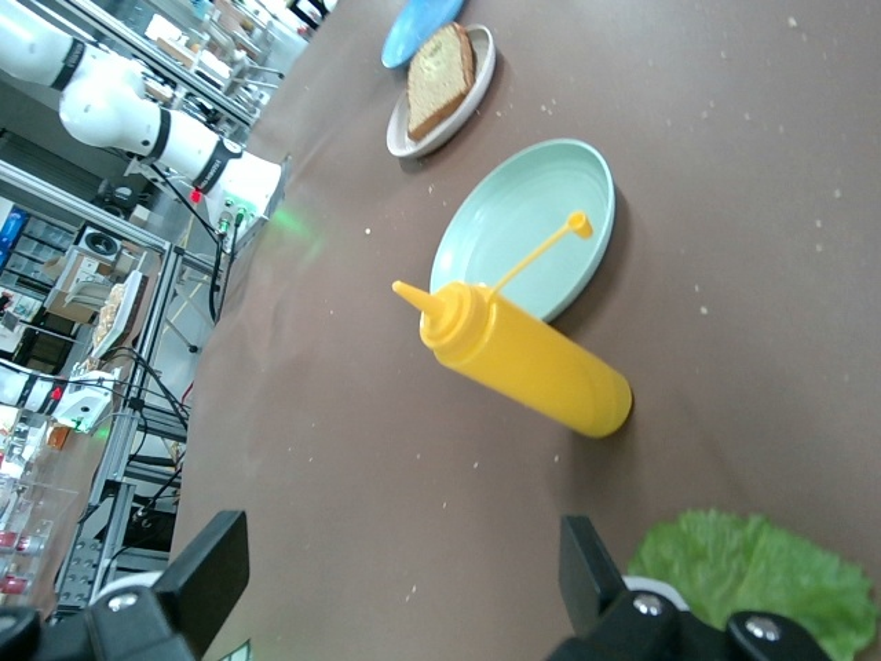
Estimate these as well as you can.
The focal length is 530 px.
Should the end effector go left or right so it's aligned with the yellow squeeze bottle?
Right
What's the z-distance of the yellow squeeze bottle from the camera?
10.4 inches
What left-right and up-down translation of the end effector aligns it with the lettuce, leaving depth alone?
6.0 inches to the right, 2.6 inches down
